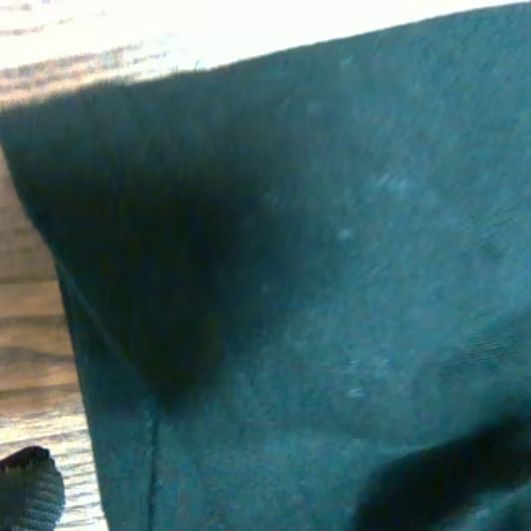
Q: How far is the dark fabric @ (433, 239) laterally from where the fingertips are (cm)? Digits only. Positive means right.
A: 2.8
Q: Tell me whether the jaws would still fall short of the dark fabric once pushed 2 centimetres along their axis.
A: yes
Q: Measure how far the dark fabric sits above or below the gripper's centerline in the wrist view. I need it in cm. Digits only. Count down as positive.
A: -3.2
